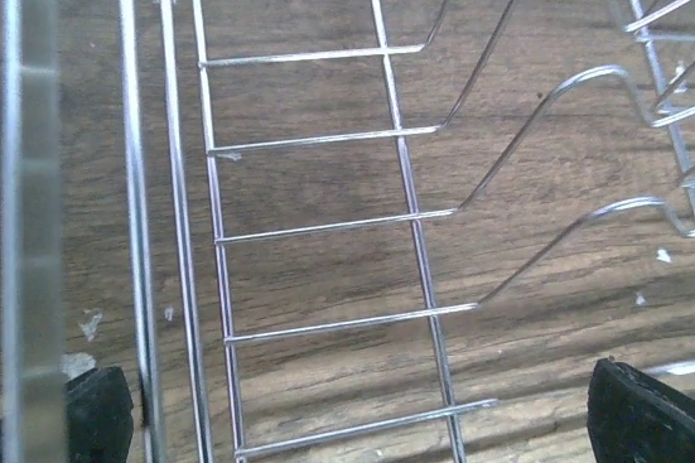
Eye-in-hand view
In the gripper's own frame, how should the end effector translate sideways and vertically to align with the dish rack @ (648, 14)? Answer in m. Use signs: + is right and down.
(0.14, -0.06)

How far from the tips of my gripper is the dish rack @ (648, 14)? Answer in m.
0.24

